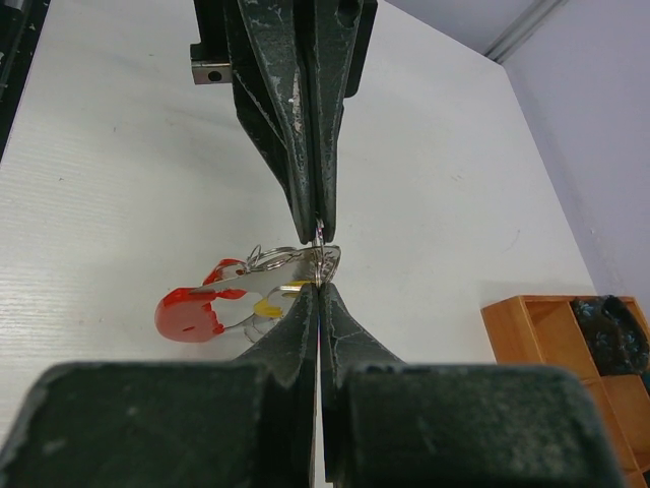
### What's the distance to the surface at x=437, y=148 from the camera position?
51.6 centimeters.

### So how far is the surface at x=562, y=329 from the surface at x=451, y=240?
15.2 centimeters.

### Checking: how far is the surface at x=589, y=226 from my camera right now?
60.9 centimeters.

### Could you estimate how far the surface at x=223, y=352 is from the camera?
26.7 centimeters.

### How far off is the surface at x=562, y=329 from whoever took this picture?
42.7 centimeters.

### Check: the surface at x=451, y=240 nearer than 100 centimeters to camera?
Yes.

